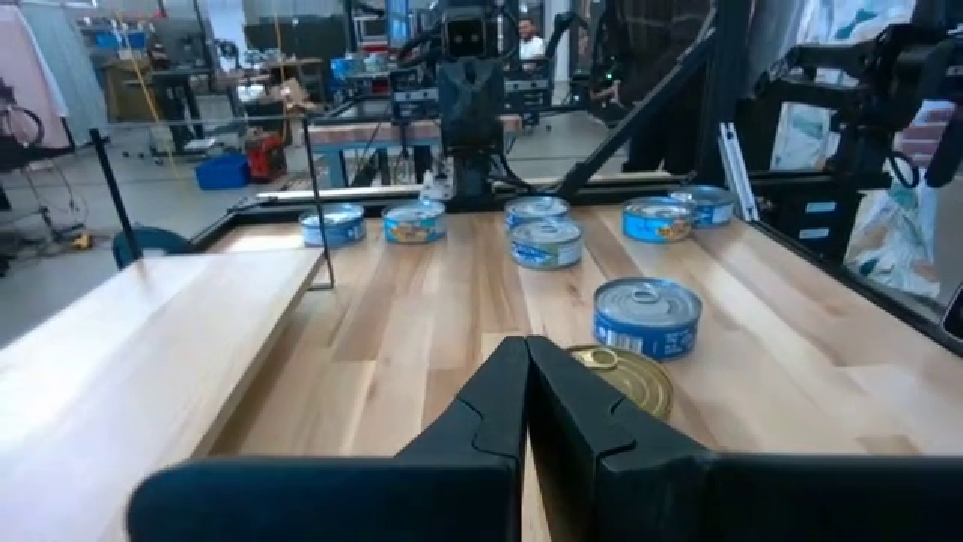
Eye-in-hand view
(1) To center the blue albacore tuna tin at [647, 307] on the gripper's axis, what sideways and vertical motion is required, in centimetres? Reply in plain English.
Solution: The sideways and vertical offset from the gripper's axis to the blue albacore tuna tin at [647, 307] is 12.1 cm right and 10.3 cm down.
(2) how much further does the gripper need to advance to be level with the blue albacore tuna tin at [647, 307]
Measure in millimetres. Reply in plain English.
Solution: Projected onto the approach axis, the distance from the fingertips to the blue albacore tuna tin at [647, 307] comes to 265 mm.
